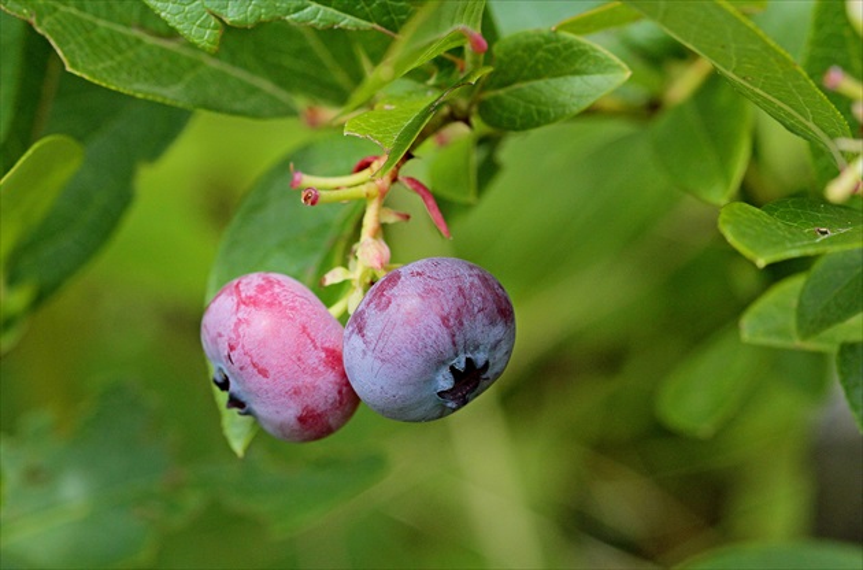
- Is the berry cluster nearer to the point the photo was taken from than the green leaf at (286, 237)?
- Yes
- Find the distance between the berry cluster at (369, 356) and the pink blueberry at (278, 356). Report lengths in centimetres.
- 0.9 cm
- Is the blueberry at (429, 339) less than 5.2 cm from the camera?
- No
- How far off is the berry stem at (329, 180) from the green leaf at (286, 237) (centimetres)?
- 1.8 cm
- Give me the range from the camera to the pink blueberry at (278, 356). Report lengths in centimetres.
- 12.5 cm
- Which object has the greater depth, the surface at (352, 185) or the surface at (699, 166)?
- The surface at (699, 166)
